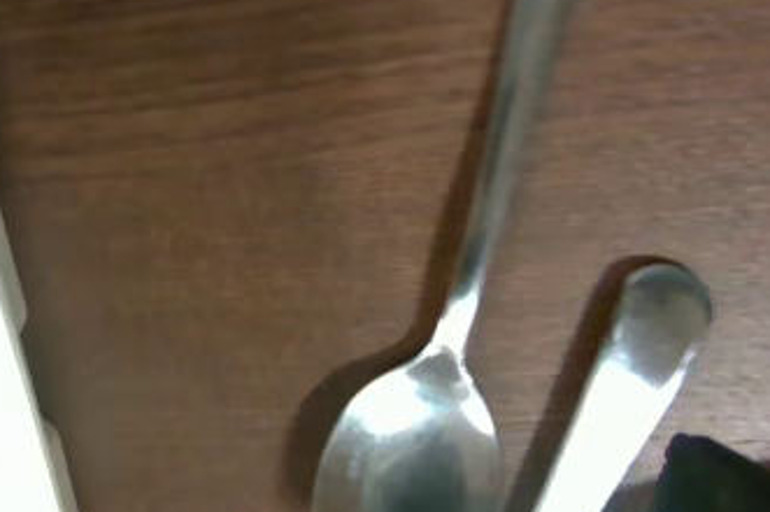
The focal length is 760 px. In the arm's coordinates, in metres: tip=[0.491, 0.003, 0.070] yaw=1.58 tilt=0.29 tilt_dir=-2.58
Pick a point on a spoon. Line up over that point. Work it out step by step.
Spoon: pixel (405, 503)
Spot straight below the gripper: (348, 289)
Offset right in the image ≈ 0.015 m
Offset up in the image ≈ -0.050 m
Image right, in the arm's axes = (cos(yaw), sin(yaw)) = (cos(1.58), sin(1.58)) = (-0.009, 1.000)
Image up, in the arm's axes = (-sin(yaw), cos(yaw)) = (-1.000, -0.009)
Move = offset right × image right + offset up × image up = 0.015 × (-0.009, 1.000) + (-0.050) × (-1.000, -0.009) = (0.050, 0.015) m
Goal = tip + move = (0.491, 0.003) + (0.050, 0.015) = (0.541, 0.018) m
Distance to move = √(0.050² + 0.015²) = 0.052 m
Lined up already (within 0.02 m)? 0.052 ≥ 0.02, so no
